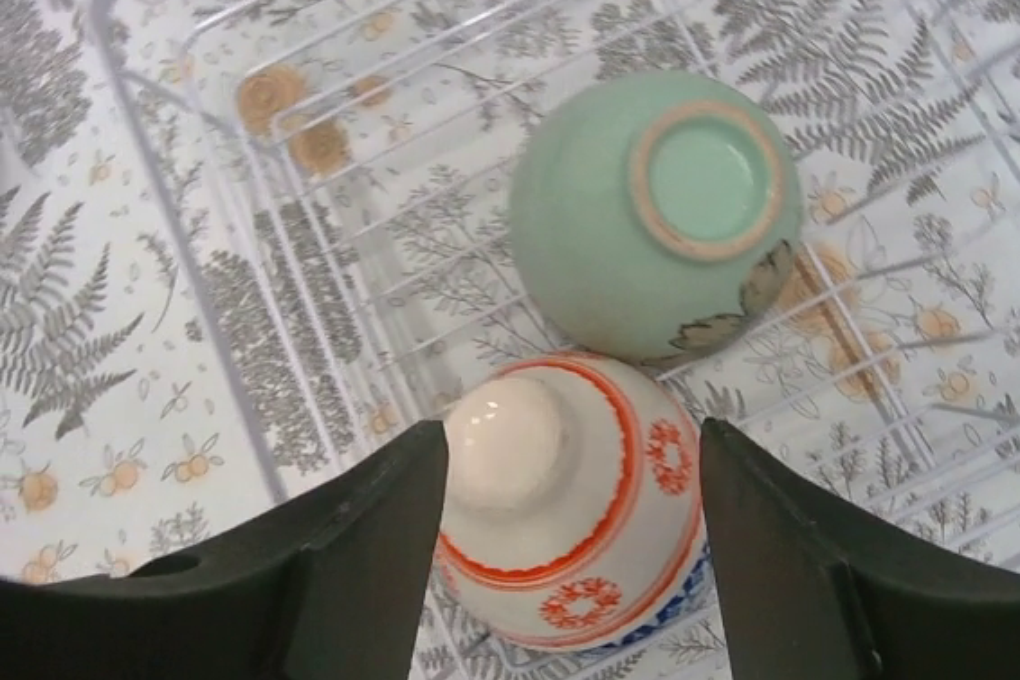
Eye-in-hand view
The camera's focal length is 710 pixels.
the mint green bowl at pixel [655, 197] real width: 4.2 inches
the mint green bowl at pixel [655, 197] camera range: 9.5 inches
